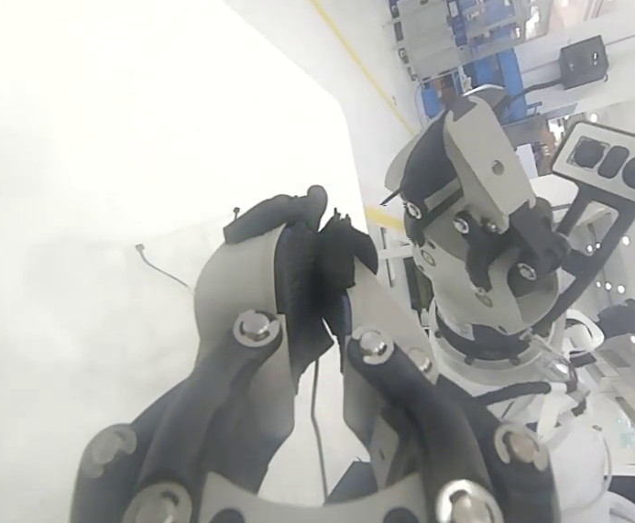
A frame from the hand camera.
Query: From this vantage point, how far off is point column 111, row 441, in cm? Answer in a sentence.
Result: I'd say 7.8 cm.
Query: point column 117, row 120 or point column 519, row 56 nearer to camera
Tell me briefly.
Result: point column 117, row 120
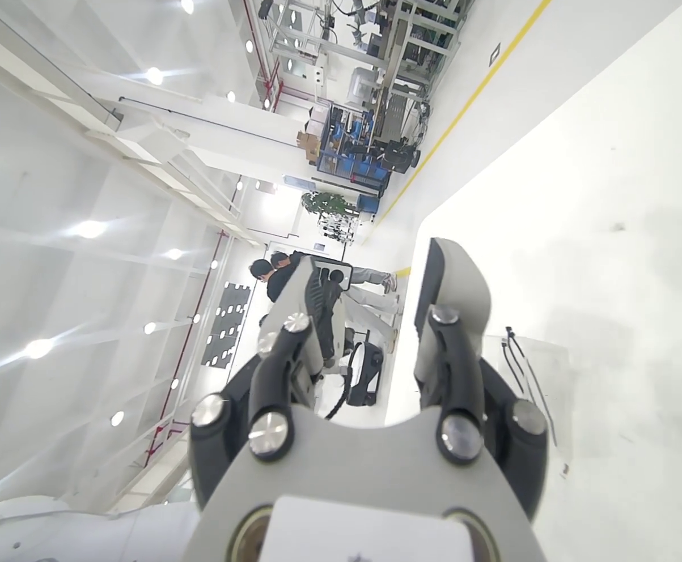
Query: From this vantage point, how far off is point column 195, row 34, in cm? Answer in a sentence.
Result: I'd say 476.3 cm.
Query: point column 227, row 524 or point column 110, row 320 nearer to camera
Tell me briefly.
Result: point column 227, row 524
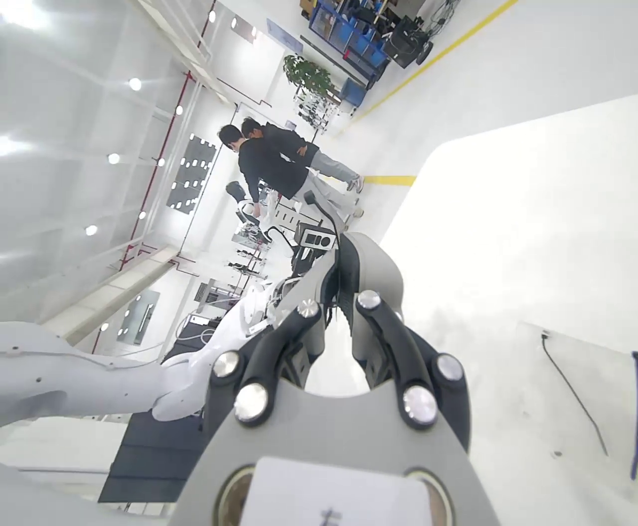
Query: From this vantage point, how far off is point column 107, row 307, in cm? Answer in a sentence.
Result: I'd say 466.6 cm.
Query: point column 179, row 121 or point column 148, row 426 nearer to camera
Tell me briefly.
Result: point column 148, row 426
